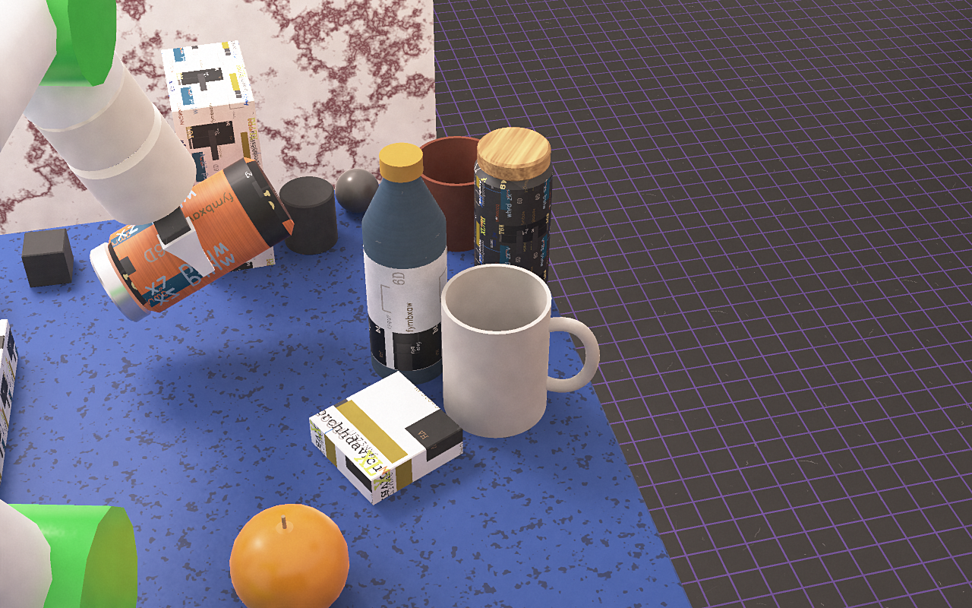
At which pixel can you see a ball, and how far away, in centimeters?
[355, 189], 111.4 centimeters

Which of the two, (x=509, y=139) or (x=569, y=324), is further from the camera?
(x=509, y=139)

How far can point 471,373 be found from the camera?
2.930 feet

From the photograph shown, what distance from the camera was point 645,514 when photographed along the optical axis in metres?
0.874

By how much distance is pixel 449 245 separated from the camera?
1.094m

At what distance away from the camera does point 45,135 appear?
805mm

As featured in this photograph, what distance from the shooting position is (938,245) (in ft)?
6.987

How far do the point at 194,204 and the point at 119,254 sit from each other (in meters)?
0.064

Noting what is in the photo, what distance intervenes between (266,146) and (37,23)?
0.828 meters

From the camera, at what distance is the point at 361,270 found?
1.079m

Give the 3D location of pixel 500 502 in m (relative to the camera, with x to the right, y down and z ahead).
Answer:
(0.010, 0.137, 0.881)

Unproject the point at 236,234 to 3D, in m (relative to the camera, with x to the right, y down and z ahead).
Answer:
(-0.180, -0.050, 0.919)

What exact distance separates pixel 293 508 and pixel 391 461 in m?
0.100

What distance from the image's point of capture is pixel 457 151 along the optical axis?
1.103 metres

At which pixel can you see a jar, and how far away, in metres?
[513,200], 0.965 metres

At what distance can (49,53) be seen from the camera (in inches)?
27.38

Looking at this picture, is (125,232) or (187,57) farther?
(187,57)

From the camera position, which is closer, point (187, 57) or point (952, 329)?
point (187, 57)

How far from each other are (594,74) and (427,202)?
173.6cm
